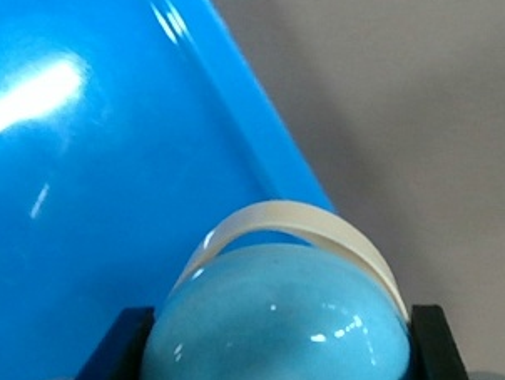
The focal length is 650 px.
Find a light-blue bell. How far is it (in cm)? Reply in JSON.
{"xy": [285, 355], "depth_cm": 11.7}
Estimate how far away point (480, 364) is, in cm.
27.8
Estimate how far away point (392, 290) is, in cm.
14.3
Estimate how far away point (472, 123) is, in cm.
26.0
